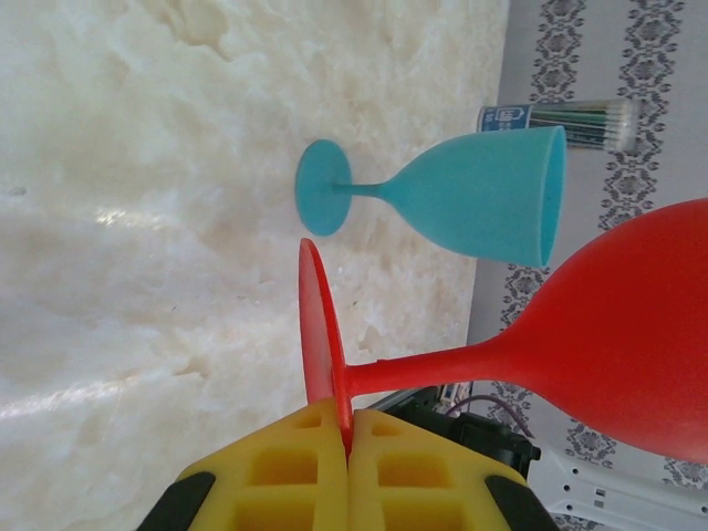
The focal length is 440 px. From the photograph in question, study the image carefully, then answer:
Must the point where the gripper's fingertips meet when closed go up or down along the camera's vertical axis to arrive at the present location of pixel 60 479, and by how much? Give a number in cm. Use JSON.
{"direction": "down", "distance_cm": 6.3}

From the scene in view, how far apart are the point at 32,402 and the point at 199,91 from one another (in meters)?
0.171

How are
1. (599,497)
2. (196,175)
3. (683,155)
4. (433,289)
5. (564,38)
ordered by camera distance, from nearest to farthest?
(196,175), (599,497), (433,289), (683,155), (564,38)

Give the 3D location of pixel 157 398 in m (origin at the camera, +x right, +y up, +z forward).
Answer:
(-0.104, -0.071, 0.238)

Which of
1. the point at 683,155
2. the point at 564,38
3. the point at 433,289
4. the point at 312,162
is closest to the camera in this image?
the point at 312,162

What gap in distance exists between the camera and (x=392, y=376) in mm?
105

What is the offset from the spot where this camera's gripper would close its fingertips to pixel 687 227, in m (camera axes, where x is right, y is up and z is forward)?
(0.074, 0.043, 0.001)

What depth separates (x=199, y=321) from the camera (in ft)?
0.839

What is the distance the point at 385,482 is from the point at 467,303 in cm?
67.2

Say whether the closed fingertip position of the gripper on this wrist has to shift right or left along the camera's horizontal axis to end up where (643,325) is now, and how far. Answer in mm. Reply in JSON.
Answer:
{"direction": "right", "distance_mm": 62}

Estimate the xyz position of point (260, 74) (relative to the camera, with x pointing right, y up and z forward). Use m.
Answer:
(-0.054, 0.122, 0.271)

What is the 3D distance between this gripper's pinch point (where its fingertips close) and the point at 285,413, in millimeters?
260

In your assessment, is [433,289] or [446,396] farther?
[446,396]

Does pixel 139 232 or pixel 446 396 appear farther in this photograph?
pixel 446 396

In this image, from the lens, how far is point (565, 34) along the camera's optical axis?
72.6 centimetres

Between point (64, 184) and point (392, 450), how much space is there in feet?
0.603

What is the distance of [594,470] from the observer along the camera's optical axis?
42.0 cm

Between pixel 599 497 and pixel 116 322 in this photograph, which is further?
pixel 599 497

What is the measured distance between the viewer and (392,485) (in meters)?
0.072

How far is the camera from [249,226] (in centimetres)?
28.0

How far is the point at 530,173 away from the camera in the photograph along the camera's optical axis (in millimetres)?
224

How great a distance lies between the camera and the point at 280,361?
1.063 ft

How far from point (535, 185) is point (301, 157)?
16.4 centimetres

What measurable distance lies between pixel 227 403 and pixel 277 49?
0.762 feet

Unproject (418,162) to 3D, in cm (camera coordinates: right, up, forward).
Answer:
(4.6, 6.9, 27.9)

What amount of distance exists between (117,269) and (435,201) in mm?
177

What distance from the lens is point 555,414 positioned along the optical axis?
2.391ft
